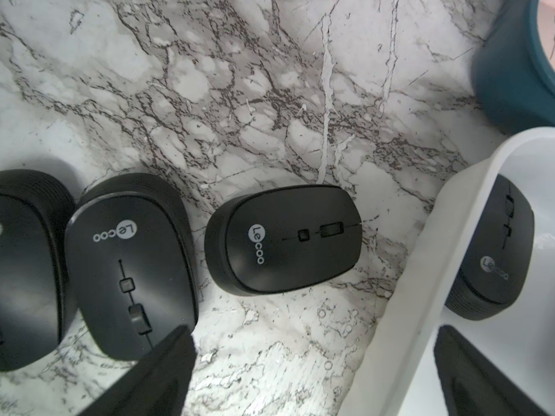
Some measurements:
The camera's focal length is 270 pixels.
1. Camera's-eye view: which sideways move, right or left, would carry the gripper clear of the black mouse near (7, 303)?
Right.
2. Where should a robot be, left or right of the black mouse, to pull it away from the side edge of the picture it's nearest?
Right.
